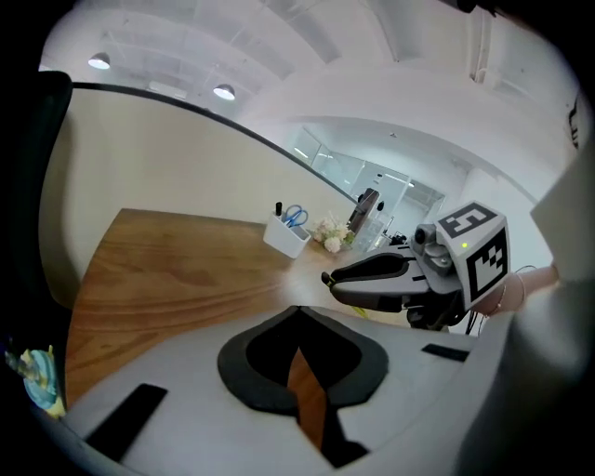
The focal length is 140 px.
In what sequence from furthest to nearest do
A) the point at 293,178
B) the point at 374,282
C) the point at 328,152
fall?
the point at 328,152 → the point at 293,178 → the point at 374,282

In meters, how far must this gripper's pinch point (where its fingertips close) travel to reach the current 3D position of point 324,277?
0.067

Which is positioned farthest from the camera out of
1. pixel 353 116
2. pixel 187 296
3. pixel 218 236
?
pixel 353 116

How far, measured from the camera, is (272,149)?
0.414m

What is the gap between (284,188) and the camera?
52.7cm

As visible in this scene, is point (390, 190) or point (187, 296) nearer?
point (187, 296)

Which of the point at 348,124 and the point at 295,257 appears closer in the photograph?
the point at 295,257

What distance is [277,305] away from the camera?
0.223 meters

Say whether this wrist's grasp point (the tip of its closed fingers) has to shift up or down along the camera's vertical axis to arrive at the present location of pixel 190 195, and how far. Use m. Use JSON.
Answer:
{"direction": "up", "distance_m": 0.167}

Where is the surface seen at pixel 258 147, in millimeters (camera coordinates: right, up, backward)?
(-122, 280, -380)

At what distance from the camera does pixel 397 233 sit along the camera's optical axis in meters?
3.338

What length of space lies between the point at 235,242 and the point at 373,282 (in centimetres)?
30.8

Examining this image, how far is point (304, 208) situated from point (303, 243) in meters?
0.329

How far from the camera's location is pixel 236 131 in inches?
12.34

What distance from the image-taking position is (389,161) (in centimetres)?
277.1

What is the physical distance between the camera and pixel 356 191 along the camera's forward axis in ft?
11.252

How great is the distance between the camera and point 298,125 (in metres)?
2.952

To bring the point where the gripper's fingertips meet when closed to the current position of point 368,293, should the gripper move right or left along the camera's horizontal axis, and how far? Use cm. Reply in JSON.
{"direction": "right", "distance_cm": 6.2}

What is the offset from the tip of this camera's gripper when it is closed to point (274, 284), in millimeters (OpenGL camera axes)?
(-55, -37, -156)

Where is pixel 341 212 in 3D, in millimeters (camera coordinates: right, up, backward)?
(305, 182, -963)

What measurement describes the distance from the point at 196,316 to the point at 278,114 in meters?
3.922

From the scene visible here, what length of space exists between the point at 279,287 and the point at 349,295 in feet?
0.514

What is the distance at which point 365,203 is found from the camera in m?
1.578

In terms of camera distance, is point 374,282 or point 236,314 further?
point 236,314

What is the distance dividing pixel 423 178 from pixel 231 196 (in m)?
3.740

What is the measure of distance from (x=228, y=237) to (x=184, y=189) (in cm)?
17.8

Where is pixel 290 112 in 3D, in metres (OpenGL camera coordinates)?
(-0.175, 2.731, -2.434)
